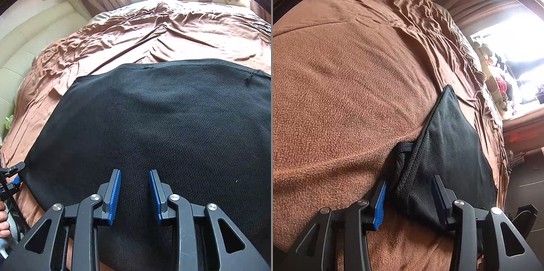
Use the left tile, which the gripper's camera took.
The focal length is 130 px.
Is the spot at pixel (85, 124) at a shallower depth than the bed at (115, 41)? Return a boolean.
True

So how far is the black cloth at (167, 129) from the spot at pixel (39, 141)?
23.1 centimetres

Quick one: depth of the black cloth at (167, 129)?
13.3 centimetres

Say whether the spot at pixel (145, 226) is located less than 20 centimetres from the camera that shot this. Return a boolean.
True

